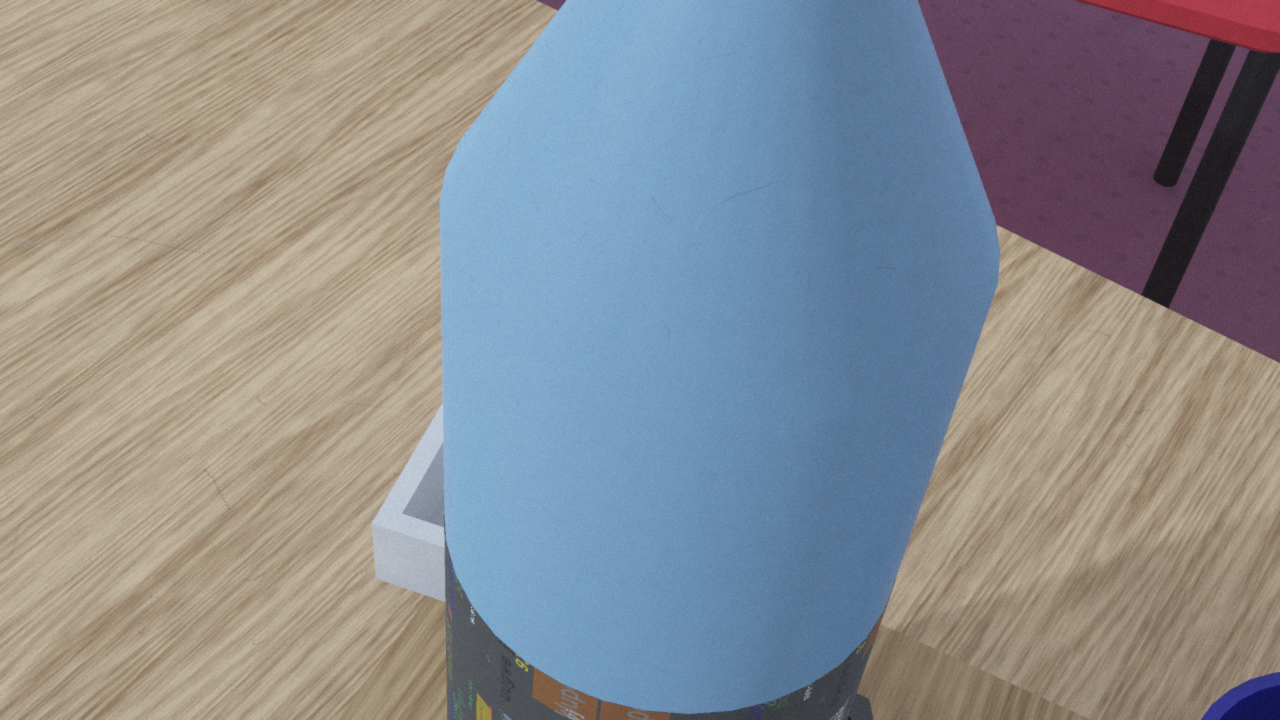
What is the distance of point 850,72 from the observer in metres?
0.202

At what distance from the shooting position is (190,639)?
17.75 inches

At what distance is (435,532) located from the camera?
45.0cm

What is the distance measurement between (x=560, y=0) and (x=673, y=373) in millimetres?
1828

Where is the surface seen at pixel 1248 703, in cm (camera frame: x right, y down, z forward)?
(13.4, 7.5, 34.2)

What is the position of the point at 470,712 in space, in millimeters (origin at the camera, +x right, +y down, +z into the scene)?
(-34, 70, 310)

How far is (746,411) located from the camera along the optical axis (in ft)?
0.702

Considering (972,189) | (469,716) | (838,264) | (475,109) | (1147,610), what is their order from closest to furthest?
(838,264) < (972,189) < (469,716) < (1147,610) < (475,109)

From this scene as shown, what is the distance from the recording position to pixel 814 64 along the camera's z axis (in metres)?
0.200

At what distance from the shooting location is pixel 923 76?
214 millimetres

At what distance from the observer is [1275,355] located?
164.1 cm

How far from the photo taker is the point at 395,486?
0.460 meters

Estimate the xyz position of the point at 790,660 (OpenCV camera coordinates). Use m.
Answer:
(0.026, 0.051, 0.266)

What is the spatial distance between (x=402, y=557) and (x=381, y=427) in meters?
0.066

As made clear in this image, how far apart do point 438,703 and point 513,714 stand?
158 millimetres

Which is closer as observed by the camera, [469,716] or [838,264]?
[838,264]

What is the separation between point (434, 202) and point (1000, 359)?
0.217m

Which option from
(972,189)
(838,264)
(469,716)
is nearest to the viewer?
(838,264)

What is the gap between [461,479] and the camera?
0.862ft

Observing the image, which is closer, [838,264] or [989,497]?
[838,264]

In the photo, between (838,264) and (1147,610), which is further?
(1147,610)

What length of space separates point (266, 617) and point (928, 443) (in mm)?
272

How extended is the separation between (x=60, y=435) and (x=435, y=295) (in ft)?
0.441
